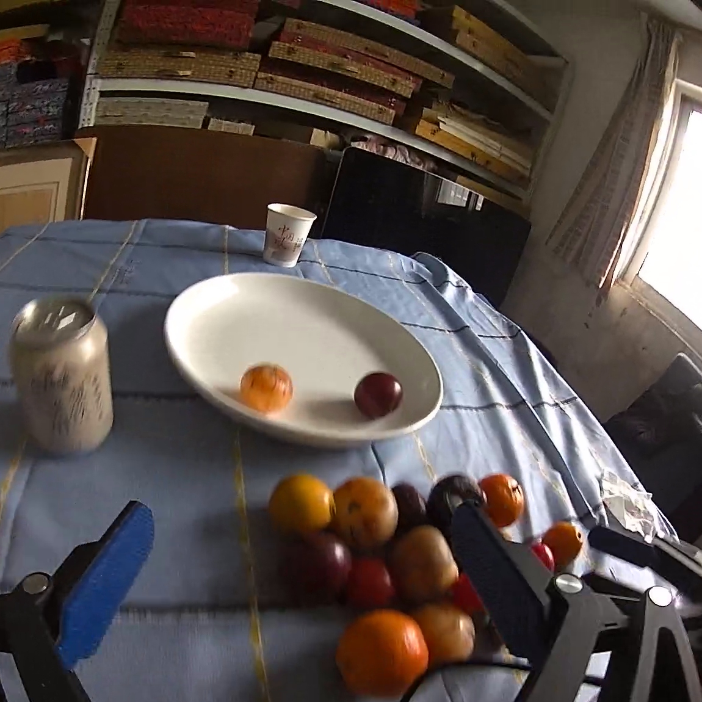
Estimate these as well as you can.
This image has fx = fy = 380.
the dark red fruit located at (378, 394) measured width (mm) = 39
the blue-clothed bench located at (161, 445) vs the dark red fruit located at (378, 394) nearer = blue-clothed bench
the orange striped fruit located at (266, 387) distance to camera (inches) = 10.4
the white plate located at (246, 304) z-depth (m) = 0.391
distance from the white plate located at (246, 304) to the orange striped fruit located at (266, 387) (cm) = 16.2
